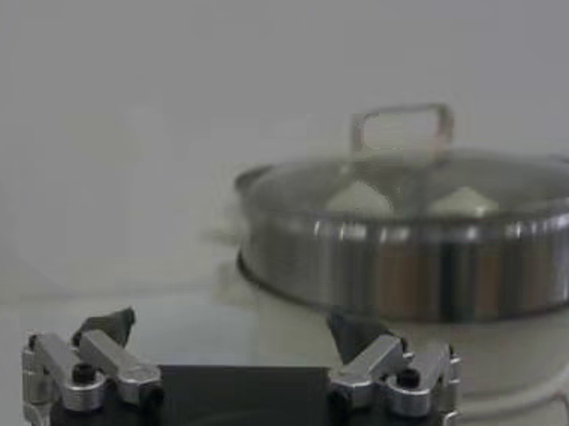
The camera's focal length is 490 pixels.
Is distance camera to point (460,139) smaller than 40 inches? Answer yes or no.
Yes

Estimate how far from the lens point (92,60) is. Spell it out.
Twenty-seven inches

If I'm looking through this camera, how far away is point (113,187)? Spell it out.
Twenty-eight inches

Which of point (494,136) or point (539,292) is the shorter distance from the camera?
Point (539,292)

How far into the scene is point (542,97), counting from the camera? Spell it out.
Thirty-one inches

